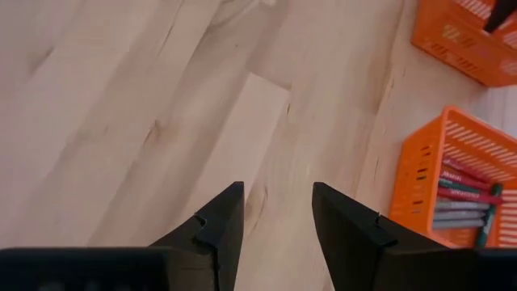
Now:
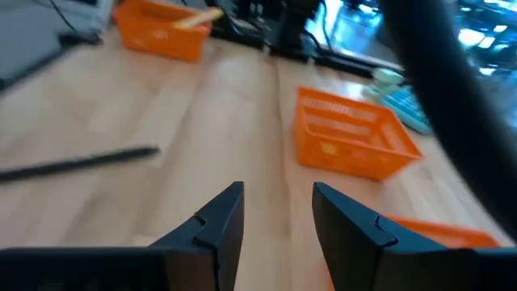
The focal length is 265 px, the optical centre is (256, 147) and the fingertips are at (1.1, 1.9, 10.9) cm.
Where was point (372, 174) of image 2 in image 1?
[483, 77]
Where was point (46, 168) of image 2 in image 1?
out of view
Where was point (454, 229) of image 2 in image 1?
out of view
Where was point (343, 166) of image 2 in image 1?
[456, 58]
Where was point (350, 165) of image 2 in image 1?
[465, 59]
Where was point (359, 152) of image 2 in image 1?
[482, 46]
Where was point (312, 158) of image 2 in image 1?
[425, 38]
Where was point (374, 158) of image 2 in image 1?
[496, 59]
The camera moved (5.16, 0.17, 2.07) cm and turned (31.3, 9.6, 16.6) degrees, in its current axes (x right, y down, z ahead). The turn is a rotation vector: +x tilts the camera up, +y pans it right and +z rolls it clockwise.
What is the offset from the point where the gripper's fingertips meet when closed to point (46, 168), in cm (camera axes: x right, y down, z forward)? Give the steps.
Same point in image 1: out of view, so can't triangulate
Depth by eye ≈ 23.4 cm
Right of the camera ≈ -18.9 cm
Down from the camera ≈ 1.8 cm
From the fingertips = (right, down, depth) − fingertips = (-18.9, 1.8, 23.4) − (1.1, 1.9, 10.9) = (-20.0, -0.1, 12.5) cm
Between the fingers? no
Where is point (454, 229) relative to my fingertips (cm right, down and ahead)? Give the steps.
Same point in image 1: out of view, so can't triangulate
Depth by eye ≈ 23.2 cm
Right of the camera ≈ 17.6 cm
Down from the camera ≈ 7.3 cm
From the fingertips = (right, down, depth) − fingertips = (17.6, 7.3, 23.2) − (1.1, 1.9, 10.9) = (16.5, 5.4, 12.3) cm
Between the fingers? no
